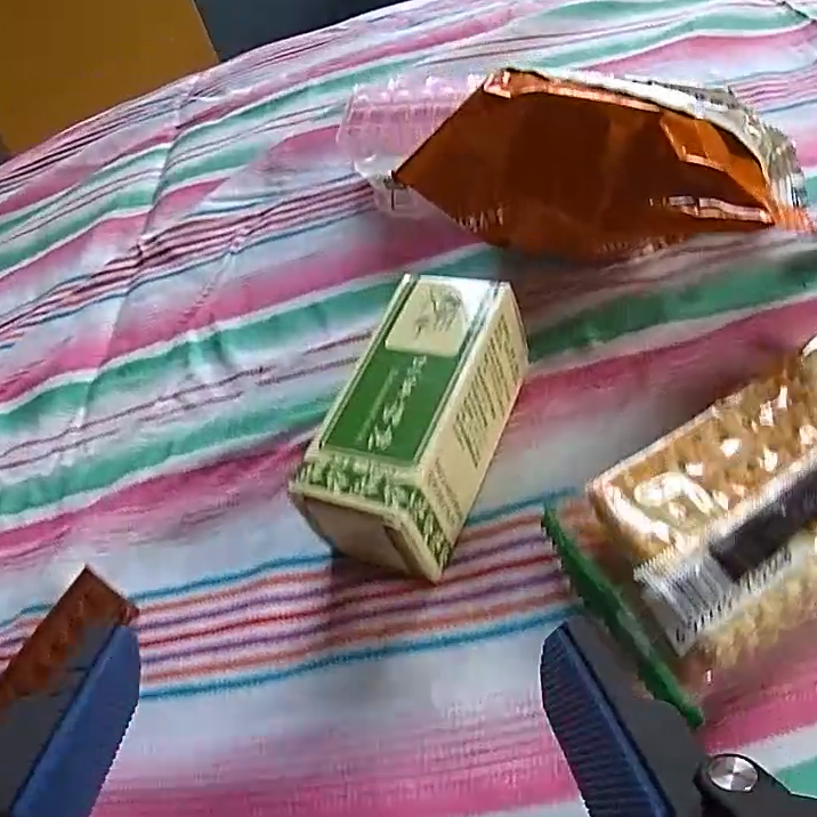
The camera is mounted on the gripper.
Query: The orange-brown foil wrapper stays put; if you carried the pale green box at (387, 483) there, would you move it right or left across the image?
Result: Right.
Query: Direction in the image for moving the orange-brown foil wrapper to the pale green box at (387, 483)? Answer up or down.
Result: Down.
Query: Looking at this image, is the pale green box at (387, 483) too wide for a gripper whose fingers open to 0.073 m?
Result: No.
